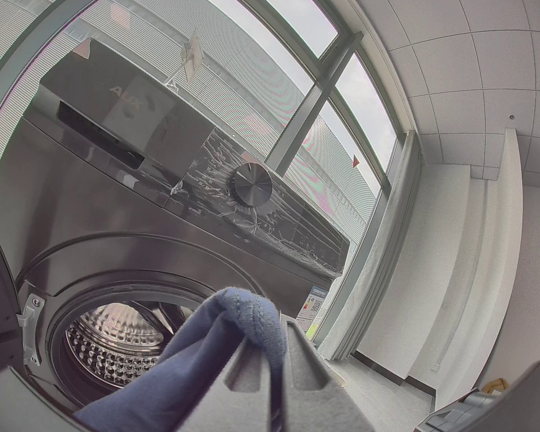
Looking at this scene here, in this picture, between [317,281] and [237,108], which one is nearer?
[317,281]

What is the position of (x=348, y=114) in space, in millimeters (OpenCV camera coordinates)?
(645, -839, 1409)

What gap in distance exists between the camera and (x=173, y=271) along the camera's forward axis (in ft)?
0.755

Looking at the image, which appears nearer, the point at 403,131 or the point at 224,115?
the point at 224,115

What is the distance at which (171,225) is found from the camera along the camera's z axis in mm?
214

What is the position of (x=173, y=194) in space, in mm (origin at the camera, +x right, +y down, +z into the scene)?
(-111, -24, 206)

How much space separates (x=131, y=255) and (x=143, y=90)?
19.2 cm

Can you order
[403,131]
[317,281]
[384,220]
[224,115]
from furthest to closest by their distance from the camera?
[403,131] > [384,220] > [224,115] > [317,281]

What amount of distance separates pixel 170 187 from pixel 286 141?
1.041m

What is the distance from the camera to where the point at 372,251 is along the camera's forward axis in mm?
1772

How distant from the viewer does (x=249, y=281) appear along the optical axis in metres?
0.288

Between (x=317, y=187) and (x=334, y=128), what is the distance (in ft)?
1.742

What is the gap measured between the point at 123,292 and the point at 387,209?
86.81 inches

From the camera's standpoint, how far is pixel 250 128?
1.116 metres

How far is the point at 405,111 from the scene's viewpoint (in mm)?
1834

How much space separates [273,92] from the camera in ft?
3.810

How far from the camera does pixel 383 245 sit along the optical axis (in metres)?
1.719

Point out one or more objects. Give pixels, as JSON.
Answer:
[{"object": "cloth", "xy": [169, 383]}]
